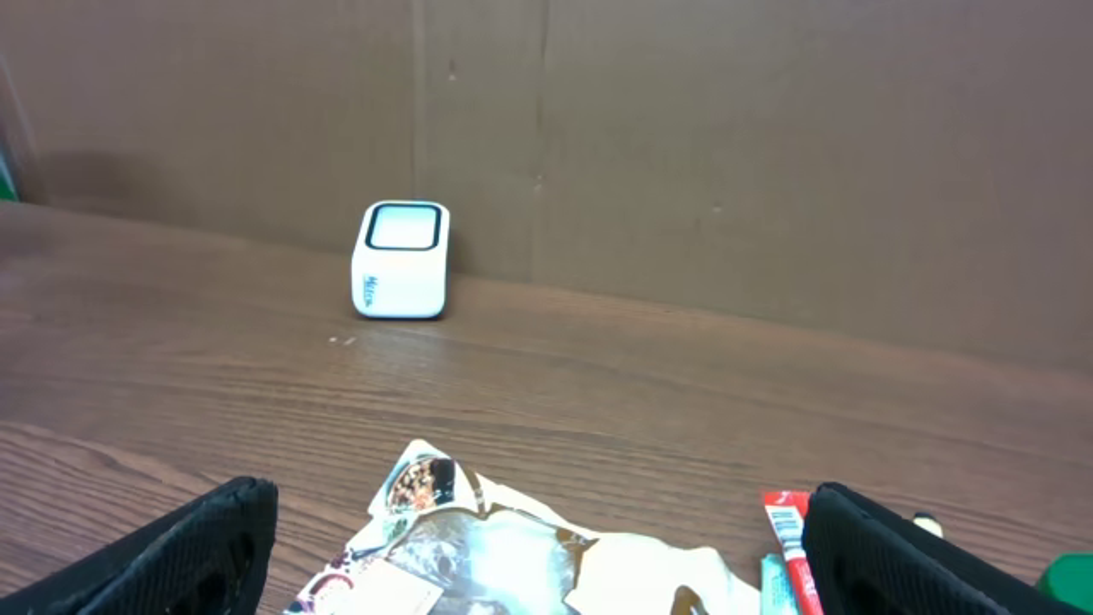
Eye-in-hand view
Q: To centre the red stick packet at (783, 503) in the photo, should the red stick packet at (783, 503) be slid right or left, as seen from the camera?
A: left
Q: To switch this shot from landscape to portrait, suppose you rotate it a quarter turn to the left, counterclockwise. Would the white barcode scanner then sit above or below the red stick packet at (783, 503)?
A: below
Q: To bring the camera into contact with one of the red stick packet at (783, 503) or the white barcode scanner, which needs less travel?
A: the red stick packet
Q: With pixel rows counted downward from the top edge, which has the smaller row number, the white barcode scanner or the red stick packet at (783, 503)?
A: the white barcode scanner
Q: A laser rangefinder at the camera fires one pulse that strikes both the white barcode scanner and the red stick packet at (783, 503). Does the reflection off the white barcode scanner come back later?
A: yes
